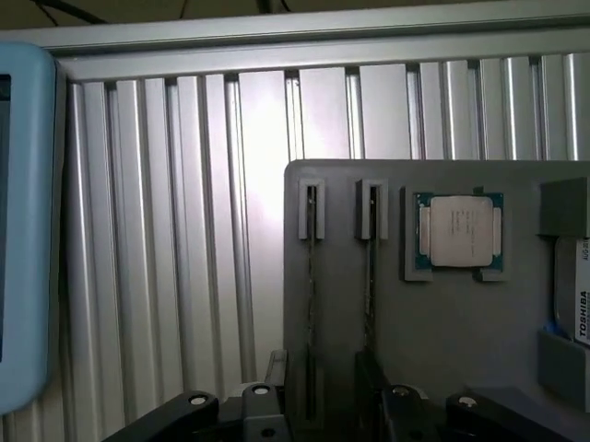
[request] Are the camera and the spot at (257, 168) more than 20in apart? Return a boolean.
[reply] False
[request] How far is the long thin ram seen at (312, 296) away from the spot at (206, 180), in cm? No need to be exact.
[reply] 10
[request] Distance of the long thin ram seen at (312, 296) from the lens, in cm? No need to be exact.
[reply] 22
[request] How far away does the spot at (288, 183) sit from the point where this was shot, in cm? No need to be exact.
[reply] 23
